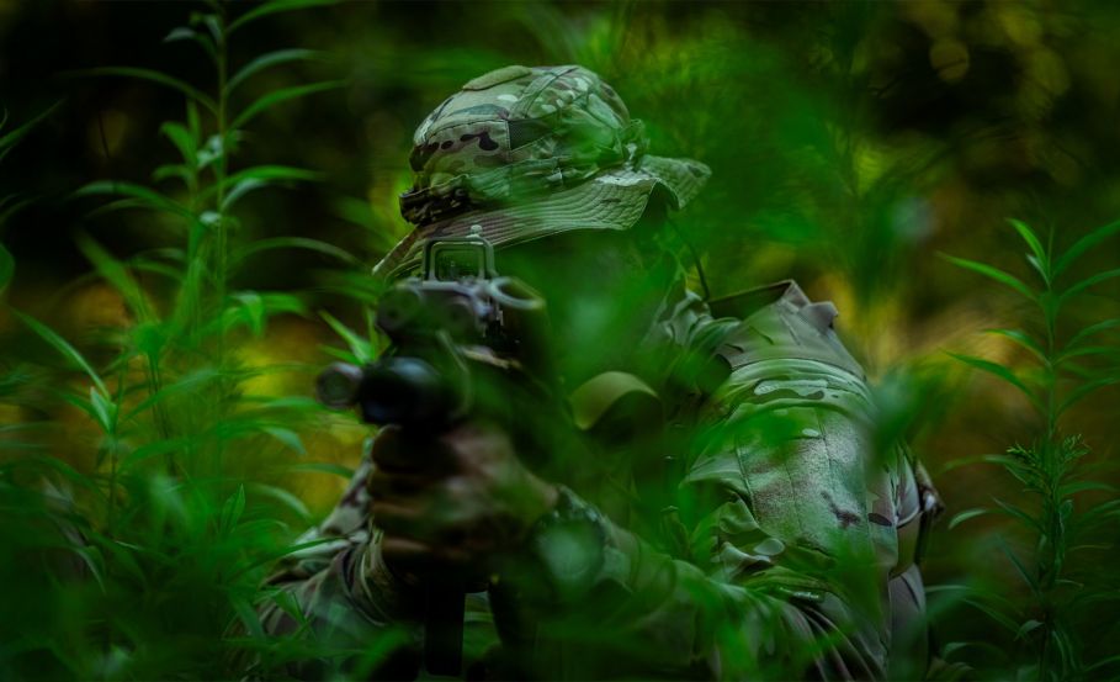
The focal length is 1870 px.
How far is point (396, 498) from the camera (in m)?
1.234
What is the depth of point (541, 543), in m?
1.261
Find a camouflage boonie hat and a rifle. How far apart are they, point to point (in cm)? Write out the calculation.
Camouflage boonie hat: pixel (531, 164), depth ≈ 170.2 cm
Rifle: pixel (452, 377), depth ≈ 121.5 cm
Gap across the image ≈ 18.9 cm
Depth gap = 170.2 − 121.5 = 48.7 cm
Total distance = √(gap across the image² + depth gap²) = √(18.9² + 48.7²) = 52.2 cm
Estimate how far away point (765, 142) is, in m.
1.234
